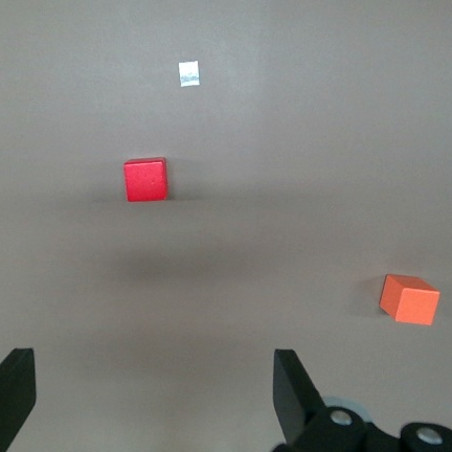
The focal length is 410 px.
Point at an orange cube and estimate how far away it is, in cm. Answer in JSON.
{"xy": [409, 299], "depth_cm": 52.9}
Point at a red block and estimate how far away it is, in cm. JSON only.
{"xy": [147, 180], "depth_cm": 50.3}
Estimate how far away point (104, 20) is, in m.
0.503
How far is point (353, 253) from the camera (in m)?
0.565
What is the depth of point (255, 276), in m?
0.574
